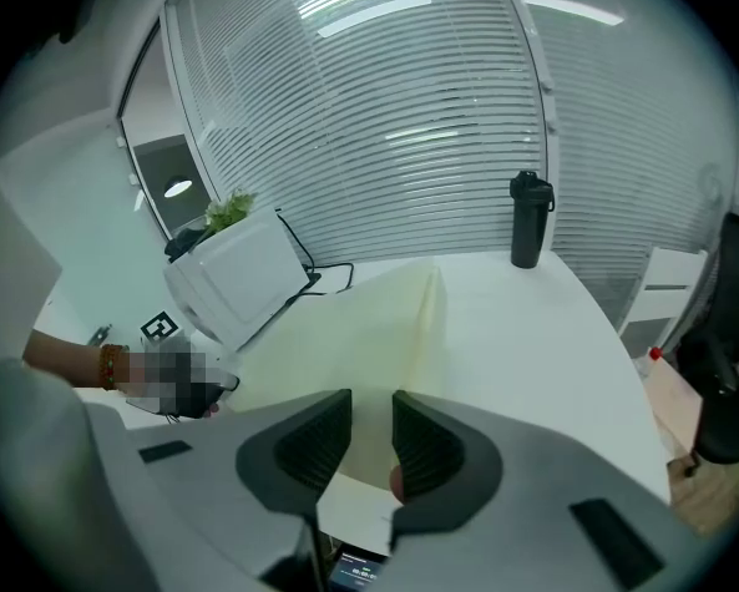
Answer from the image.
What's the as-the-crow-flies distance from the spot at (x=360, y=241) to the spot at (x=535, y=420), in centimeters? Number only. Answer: 58.1
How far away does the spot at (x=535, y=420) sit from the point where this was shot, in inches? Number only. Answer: 6.2
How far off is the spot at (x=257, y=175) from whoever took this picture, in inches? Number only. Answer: 21.3
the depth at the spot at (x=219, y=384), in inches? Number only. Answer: 8.6
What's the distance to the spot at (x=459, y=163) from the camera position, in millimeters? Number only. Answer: 373
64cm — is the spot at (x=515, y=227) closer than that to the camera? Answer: Yes.
